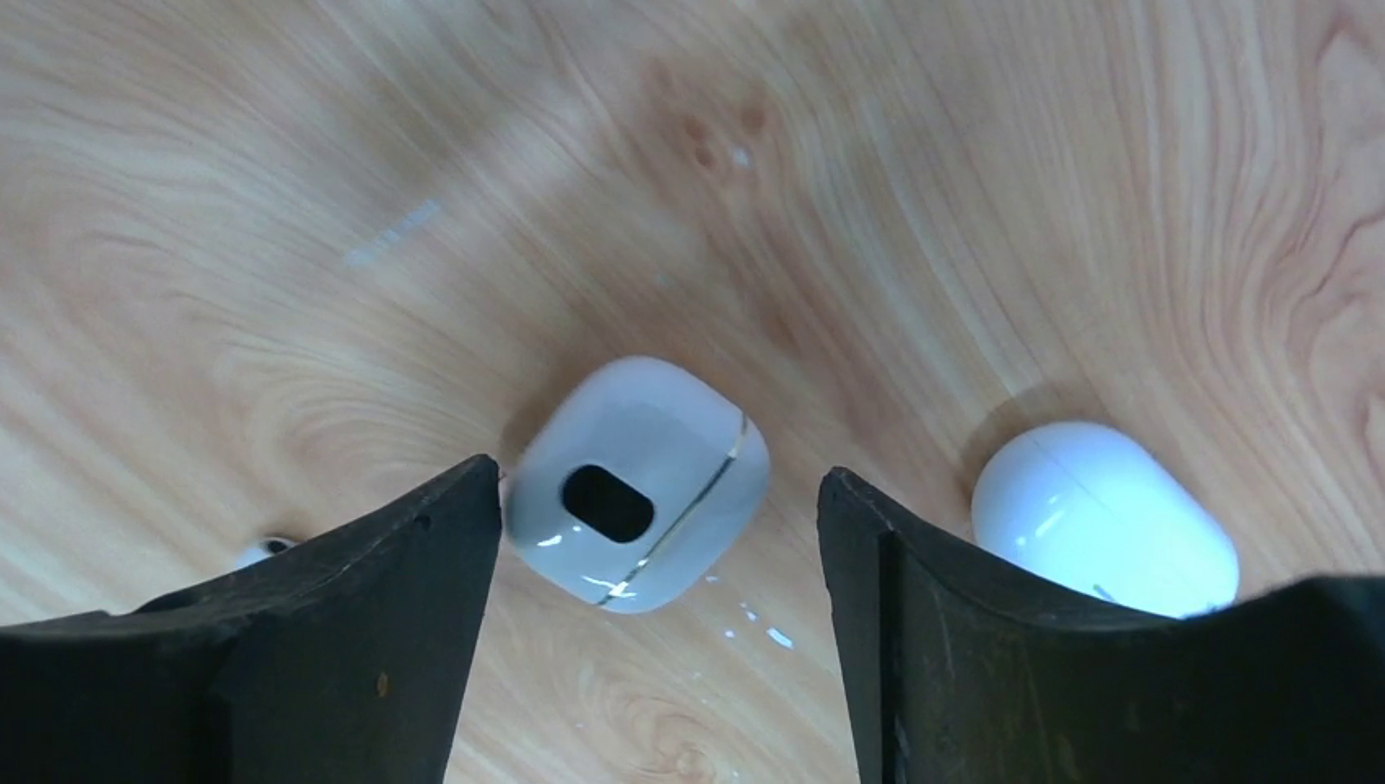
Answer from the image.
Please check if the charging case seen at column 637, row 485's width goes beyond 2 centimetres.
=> yes
